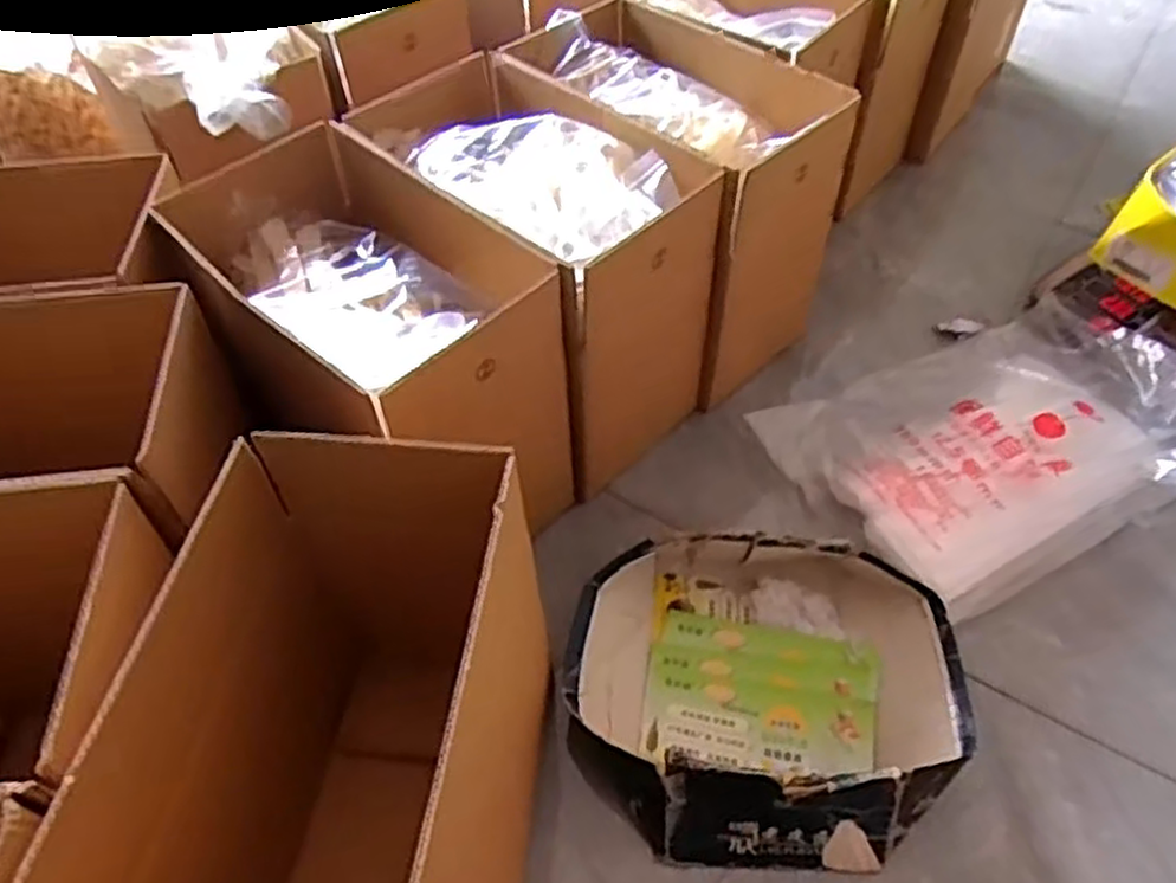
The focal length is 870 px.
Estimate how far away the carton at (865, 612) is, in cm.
78.7
